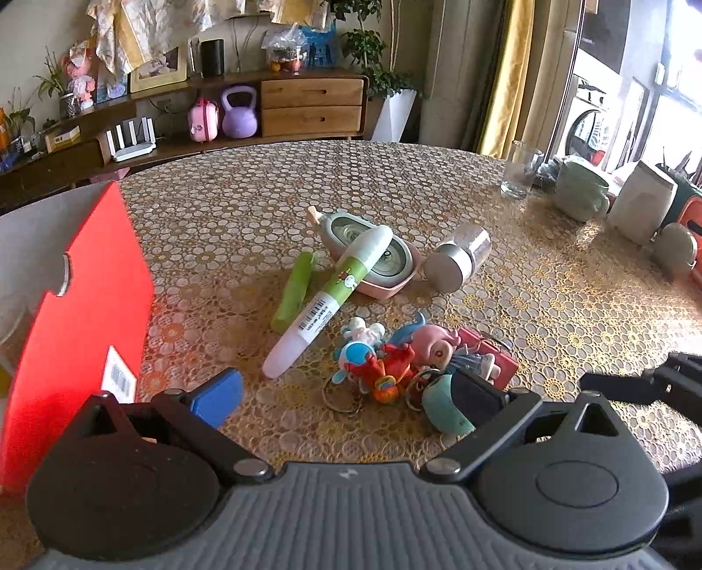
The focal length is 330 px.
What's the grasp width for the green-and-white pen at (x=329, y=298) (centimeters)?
1.8 centimeters
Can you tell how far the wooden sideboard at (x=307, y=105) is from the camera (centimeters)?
139.0 centimeters
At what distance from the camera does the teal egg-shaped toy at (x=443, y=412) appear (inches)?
6.8 inches
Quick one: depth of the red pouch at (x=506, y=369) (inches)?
7.7 inches
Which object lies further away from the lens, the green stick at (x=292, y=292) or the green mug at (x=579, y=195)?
The green mug
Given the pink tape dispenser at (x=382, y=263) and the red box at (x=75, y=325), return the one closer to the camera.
The red box
